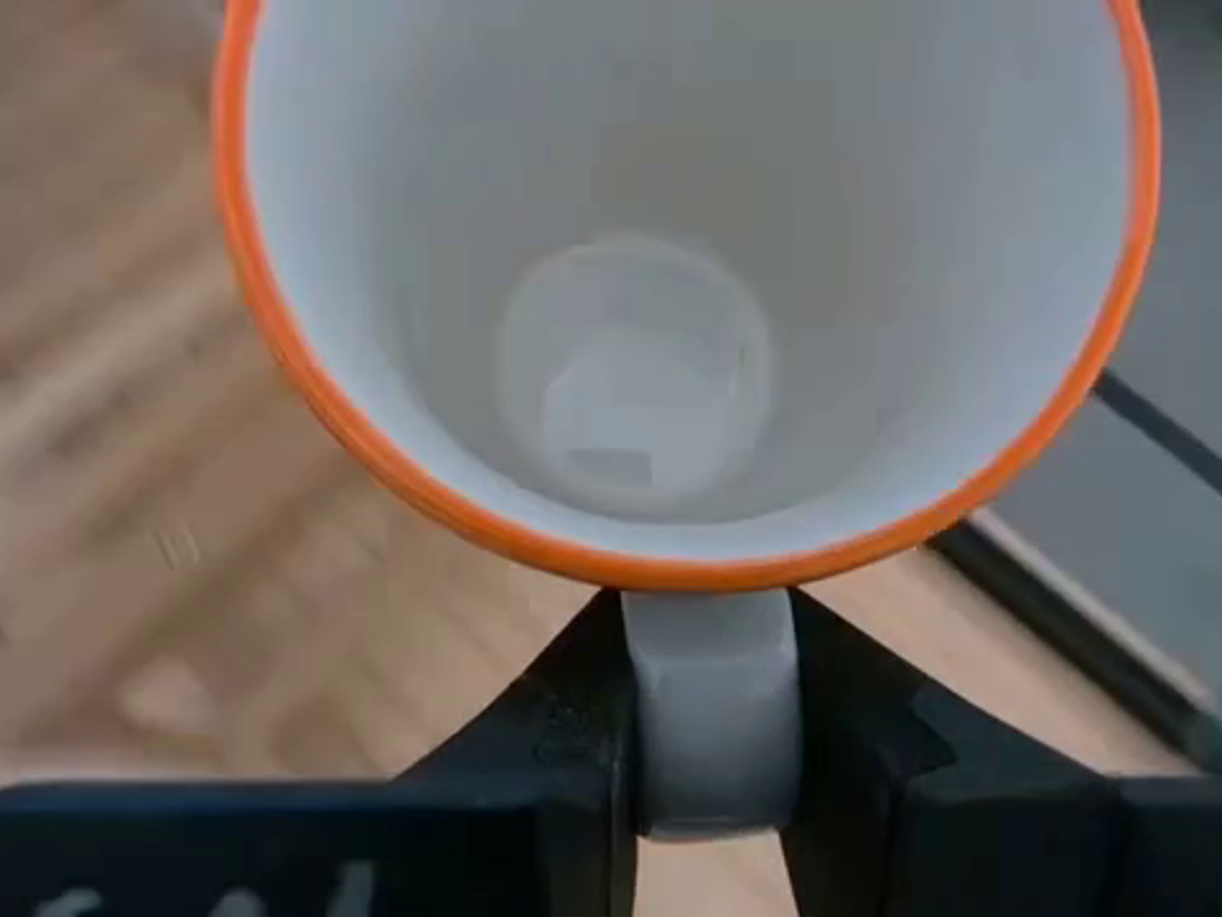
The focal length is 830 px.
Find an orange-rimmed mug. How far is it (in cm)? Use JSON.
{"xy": [691, 255], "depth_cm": 13.4}
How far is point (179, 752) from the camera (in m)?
0.335
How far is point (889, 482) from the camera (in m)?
0.081
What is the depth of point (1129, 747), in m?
0.399
